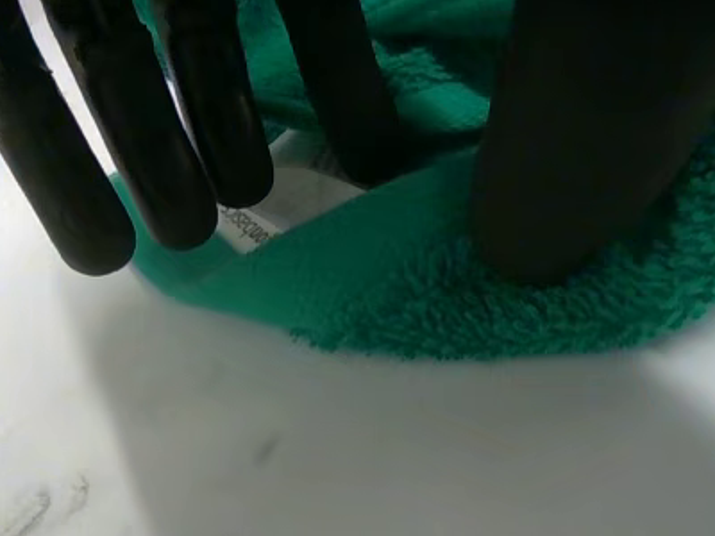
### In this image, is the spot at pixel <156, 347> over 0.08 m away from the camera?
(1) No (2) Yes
2

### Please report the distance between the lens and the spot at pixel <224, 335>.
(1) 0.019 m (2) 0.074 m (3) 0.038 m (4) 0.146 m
4

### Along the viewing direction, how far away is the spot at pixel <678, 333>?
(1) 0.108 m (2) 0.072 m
1

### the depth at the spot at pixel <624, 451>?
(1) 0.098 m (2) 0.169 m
1

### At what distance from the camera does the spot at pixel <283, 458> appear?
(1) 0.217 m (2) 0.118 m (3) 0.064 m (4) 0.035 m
2

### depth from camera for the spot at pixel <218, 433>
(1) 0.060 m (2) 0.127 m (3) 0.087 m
2

